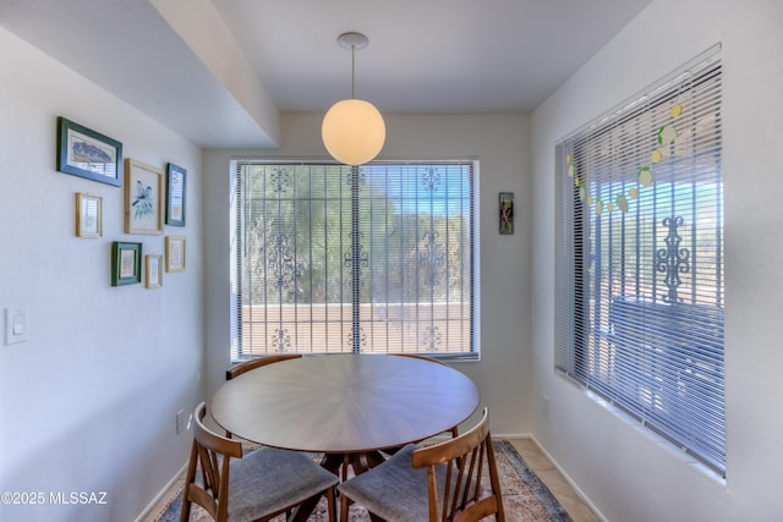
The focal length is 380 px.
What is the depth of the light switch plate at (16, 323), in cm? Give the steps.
Edges: (15, 307), (15, 343)
True span ≈ 12.5 cm
Span in the image = 343 - 307 = 36 px
Depth = focal length · true span / span in the image = 380 · 12.5 / 36 = 131.9 cm
